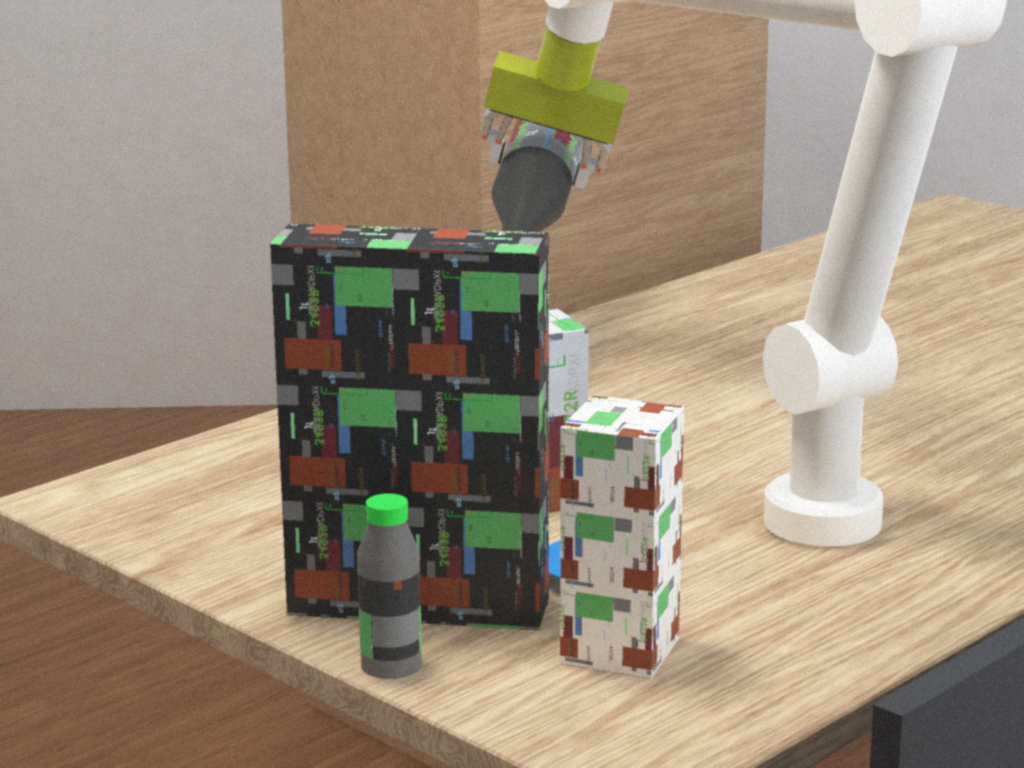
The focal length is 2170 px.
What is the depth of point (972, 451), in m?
2.050
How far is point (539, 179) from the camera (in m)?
2.144
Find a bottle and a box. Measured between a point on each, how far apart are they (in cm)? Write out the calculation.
Bottle: at (389, 591), depth ≈ 159.5 cm
Box: at (620, 535), depth ≈ 158.7 cm
Offset across the image ≈ 17.5 cm
Depth offset = 159.5 - 158.7 = 0.8 cm
Distance = sqrt(offset across the image^2 + depth offset^2) = sqrt(17.5^2 + 0.8^2) = 17.5 cm
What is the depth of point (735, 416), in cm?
214.3
